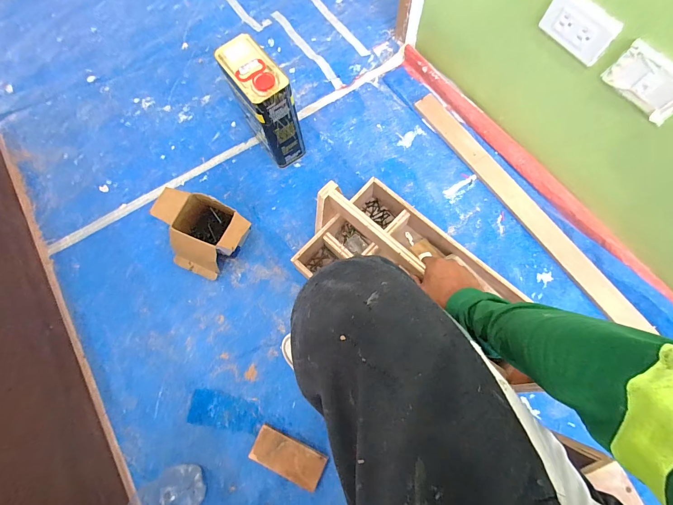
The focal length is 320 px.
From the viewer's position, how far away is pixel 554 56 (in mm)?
613

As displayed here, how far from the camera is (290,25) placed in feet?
3.12

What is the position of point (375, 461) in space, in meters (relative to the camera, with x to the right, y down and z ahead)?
(0.030, 0.162, 0.250)

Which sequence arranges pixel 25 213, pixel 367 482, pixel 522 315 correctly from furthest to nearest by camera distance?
pixel 25 213, pixel 522 315, pixel 367 482

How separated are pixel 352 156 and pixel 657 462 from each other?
767 mm

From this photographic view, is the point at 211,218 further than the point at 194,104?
No

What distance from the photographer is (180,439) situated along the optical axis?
27.04 inches

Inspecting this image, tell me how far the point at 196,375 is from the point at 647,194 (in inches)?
40.40

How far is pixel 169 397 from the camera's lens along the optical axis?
0.70 metres

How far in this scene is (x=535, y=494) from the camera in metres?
0.27

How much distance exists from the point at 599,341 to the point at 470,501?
0.17 meters

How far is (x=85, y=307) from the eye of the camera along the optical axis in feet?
2.47

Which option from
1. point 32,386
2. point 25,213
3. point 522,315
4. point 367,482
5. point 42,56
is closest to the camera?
point 367,482

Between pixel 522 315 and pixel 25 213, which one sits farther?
pixel 25 213

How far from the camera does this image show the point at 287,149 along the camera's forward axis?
794 millimetres

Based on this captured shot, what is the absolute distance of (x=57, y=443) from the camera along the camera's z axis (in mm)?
587

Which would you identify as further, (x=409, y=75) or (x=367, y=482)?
(x=409, y=75)

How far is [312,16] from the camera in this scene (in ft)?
3.14

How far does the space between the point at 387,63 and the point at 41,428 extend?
1.13 metres

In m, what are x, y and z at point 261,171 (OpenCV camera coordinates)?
(-0.197, -0.212, 0.843)

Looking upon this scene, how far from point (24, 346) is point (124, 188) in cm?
41.3

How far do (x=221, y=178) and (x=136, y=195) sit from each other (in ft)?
0.75

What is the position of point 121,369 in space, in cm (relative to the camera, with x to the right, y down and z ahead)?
(-47.4, 25.8, 71.2)
